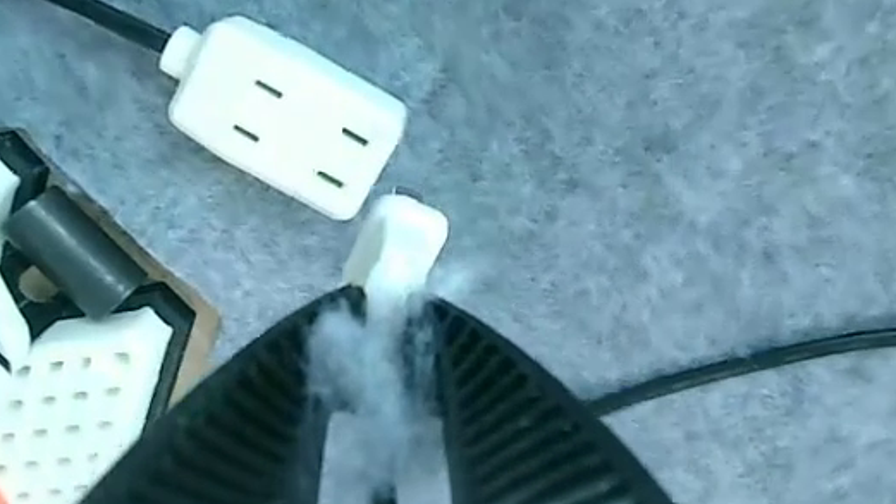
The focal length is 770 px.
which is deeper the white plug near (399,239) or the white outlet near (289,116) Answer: the white outlet
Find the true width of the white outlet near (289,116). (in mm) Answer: 32 mm
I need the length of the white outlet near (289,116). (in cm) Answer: 5.7 cm
